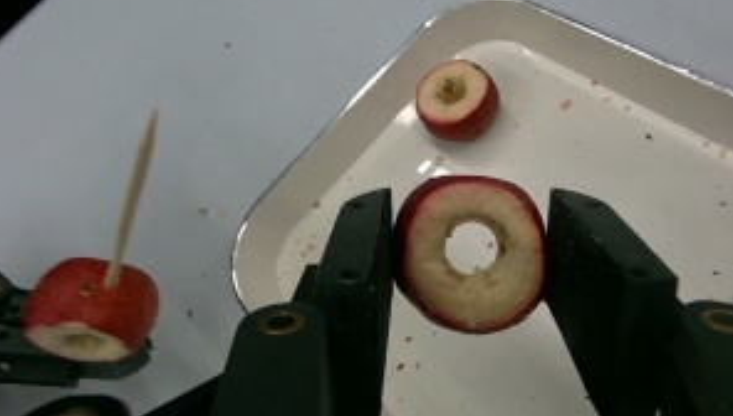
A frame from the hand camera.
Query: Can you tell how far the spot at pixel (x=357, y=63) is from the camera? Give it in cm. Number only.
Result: 24.7
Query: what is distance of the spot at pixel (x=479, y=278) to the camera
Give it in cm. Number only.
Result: 8.1
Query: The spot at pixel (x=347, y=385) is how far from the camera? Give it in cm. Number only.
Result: 7.4
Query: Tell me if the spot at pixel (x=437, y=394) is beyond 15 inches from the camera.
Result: No
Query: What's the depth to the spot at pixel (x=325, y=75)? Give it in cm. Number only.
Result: 25.3
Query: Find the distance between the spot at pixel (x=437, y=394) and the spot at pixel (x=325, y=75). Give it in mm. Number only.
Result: 154
